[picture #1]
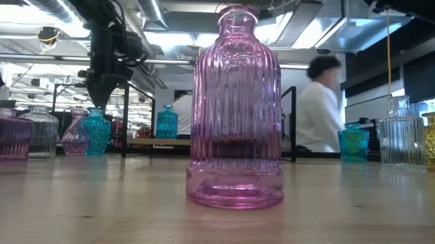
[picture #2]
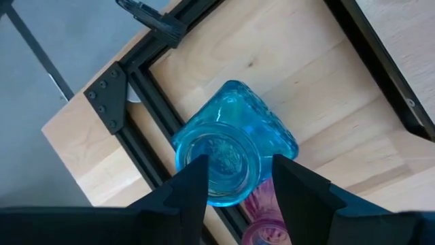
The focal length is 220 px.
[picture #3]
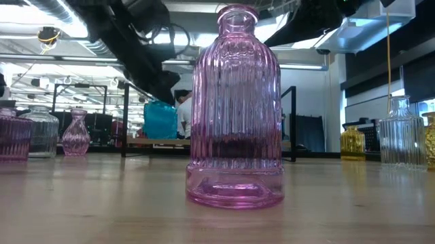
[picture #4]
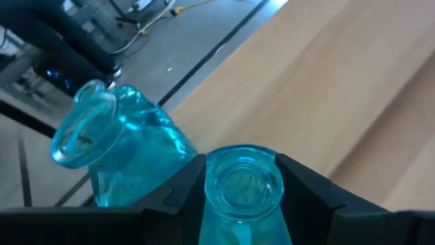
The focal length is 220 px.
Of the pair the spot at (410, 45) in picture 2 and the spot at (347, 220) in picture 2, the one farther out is the spot at (410, 45) in picture 2.
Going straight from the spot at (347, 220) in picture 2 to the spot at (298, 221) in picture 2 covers 2.8 cm.
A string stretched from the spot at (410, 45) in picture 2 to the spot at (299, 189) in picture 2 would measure 15.1 cm.
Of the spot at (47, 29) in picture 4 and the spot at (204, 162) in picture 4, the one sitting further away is the spot at (47, 29) in picture 4.
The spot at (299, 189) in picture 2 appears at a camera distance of 7.7 cm.
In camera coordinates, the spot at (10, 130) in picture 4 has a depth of 258.7 cm.
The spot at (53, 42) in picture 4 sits 180.0 cm from the camera.
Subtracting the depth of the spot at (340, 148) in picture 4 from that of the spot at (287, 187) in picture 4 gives -10.2 cm.
